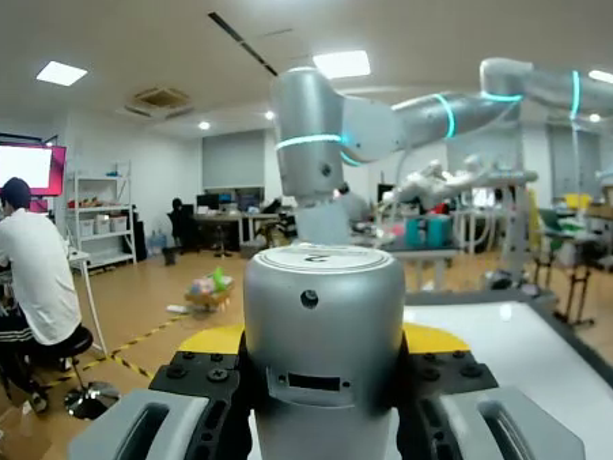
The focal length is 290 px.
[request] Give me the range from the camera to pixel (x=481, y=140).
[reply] 4.10m
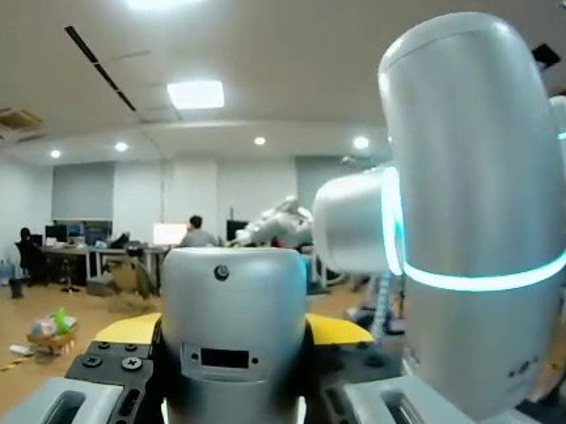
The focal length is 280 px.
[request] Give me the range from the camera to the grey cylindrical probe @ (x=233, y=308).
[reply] 0.07m
